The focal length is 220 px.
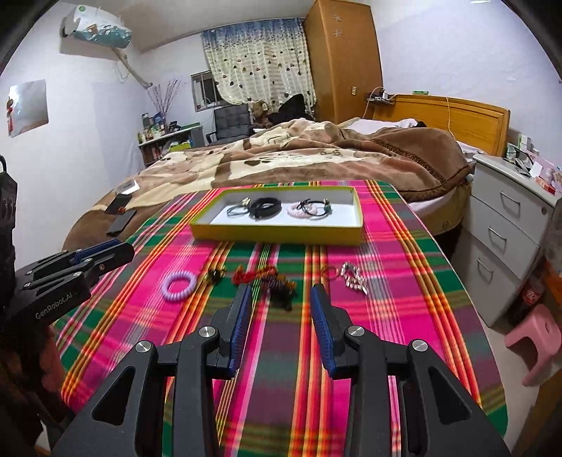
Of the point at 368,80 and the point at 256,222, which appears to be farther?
the point at 368,80

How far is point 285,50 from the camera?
1964 millimetres

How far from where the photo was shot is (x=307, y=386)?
0.487ft

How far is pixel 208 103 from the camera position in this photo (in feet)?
7.65

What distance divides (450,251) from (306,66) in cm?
256.9

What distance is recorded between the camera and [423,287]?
21.4 centimetres

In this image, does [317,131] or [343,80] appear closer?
[317,131]

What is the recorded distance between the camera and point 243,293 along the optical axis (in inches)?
4.30

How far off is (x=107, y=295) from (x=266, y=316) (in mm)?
263

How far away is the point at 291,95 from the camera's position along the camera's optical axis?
2.33 meters

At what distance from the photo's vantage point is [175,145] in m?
2.17

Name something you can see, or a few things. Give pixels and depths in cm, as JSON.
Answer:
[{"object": "small dark clip", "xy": [215, 276], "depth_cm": 27.0}]

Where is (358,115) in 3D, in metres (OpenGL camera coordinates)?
(0.781, 1.184, -1.795)

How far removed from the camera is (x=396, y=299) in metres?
0.21

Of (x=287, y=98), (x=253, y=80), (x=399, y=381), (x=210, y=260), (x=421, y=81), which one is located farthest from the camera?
(x=287, y=98)

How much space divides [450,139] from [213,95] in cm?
268.1

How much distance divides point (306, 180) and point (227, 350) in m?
0.72

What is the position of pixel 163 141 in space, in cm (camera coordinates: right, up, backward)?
(-143.6, 116.0, -220.8)
